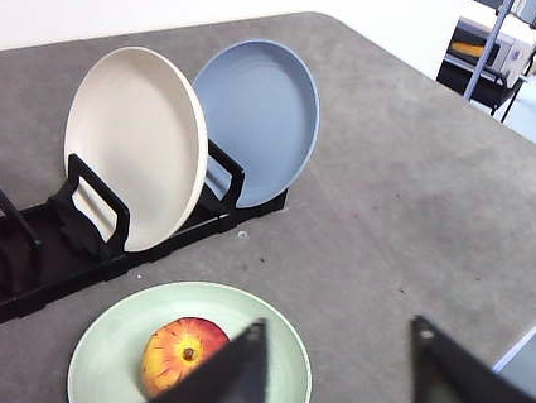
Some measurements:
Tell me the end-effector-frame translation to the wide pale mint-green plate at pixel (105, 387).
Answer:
Approximately 19.8 centimetres to the left, 23.0 centimetres down and 29.1 centimetres forward.
